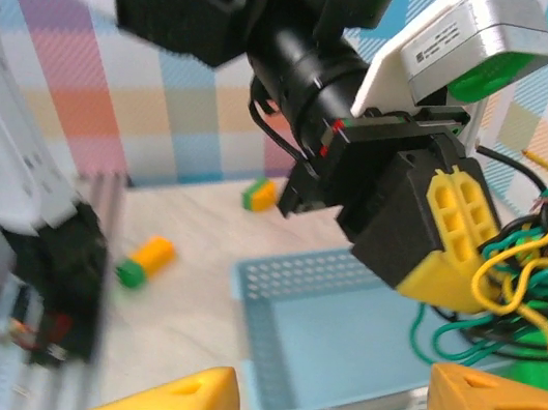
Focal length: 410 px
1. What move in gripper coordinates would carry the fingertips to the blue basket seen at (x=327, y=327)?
Left by 2 millimeters / down by 270 millimeters / forward by 355 millimeters
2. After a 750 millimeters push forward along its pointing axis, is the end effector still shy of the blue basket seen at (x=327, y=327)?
Nope
